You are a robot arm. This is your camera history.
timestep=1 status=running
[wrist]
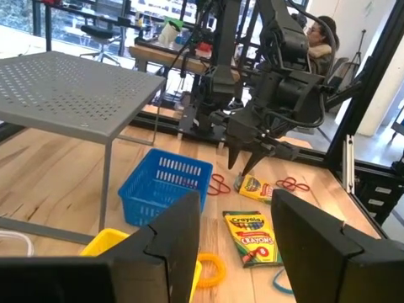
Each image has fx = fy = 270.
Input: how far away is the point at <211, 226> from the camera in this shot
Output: 1.4 feet
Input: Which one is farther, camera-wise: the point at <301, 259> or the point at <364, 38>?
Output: The point at <364, 38>
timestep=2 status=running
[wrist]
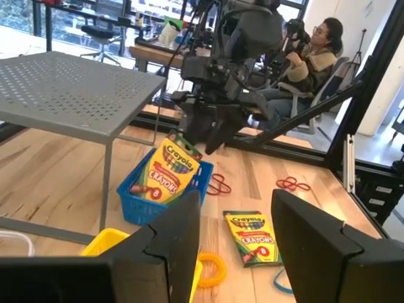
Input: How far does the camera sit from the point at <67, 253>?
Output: 1.1 feet
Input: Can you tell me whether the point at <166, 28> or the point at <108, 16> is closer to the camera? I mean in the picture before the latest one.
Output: The point at <166, 28>
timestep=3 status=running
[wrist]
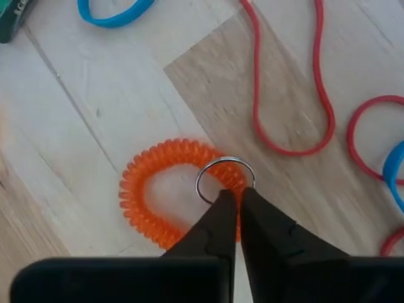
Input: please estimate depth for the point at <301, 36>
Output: 0.4 feet
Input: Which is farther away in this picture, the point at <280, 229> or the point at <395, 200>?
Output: The point at <395, 200>
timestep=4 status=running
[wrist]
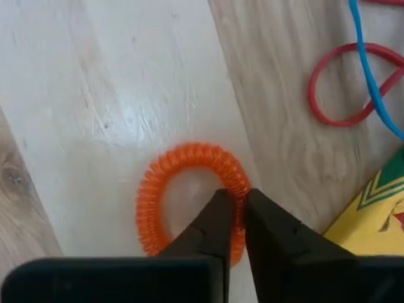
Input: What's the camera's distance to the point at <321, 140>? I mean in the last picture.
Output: 0.3 feet
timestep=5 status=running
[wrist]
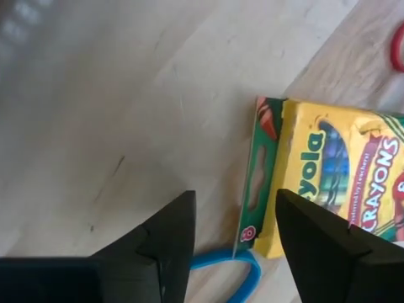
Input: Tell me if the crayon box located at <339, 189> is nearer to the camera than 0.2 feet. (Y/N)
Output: N
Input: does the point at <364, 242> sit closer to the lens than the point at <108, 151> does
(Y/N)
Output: Y
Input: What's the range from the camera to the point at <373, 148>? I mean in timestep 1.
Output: 11.0 feet
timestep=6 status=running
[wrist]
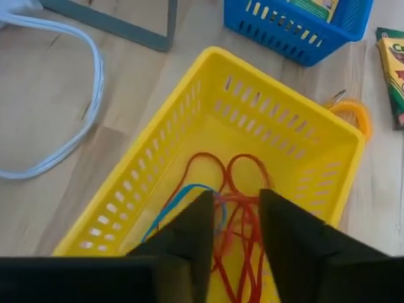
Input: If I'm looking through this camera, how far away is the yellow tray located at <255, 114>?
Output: 0.6 feet
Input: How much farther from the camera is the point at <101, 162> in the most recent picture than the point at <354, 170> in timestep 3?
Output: 0.3 feet
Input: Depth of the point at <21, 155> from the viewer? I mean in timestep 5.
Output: 0.3 feet
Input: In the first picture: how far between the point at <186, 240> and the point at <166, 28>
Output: 7.2 feet
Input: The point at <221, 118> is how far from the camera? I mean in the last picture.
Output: 0.7 feet
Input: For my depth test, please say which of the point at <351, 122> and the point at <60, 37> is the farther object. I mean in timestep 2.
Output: The point at <60, 37>
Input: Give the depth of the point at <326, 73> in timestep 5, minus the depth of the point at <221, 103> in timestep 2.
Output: -0.9 feet
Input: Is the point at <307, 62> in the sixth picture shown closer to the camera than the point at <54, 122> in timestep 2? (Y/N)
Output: Y
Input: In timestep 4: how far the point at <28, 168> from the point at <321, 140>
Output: 0.4 feet
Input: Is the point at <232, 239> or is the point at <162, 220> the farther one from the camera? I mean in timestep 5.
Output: The point at <232, 239>
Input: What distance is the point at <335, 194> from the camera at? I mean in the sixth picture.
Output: 0.5 feet
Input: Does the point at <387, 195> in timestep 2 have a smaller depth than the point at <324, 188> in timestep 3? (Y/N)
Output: N
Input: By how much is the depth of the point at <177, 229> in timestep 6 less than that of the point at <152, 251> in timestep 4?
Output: 0.1 feet
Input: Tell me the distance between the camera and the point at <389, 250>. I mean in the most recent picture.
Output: 0.7 feet
